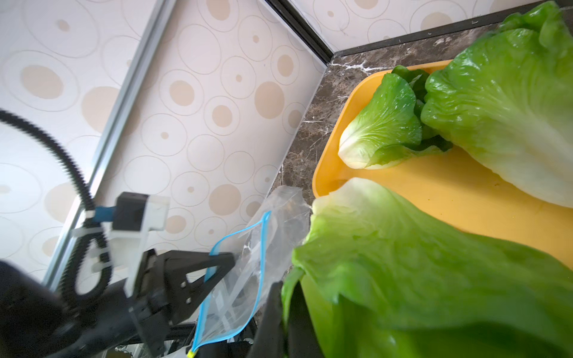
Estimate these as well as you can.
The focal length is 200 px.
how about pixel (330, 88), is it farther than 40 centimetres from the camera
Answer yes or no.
Yes.
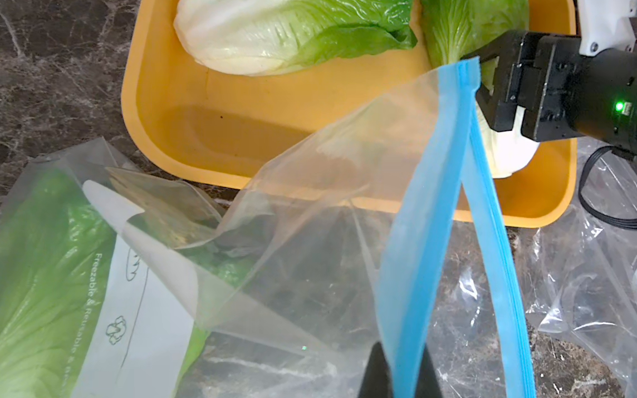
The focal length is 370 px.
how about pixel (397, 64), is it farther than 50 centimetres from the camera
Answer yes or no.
No.
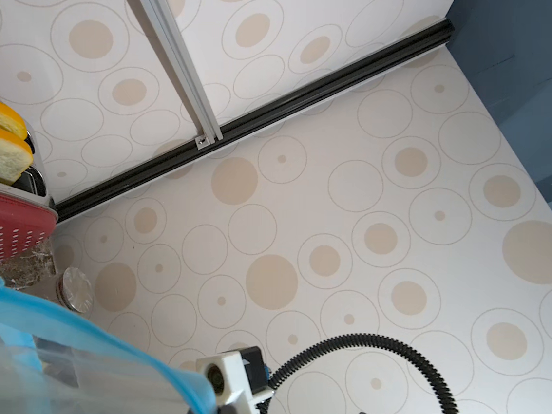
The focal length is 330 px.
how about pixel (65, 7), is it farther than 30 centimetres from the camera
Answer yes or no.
Yes.
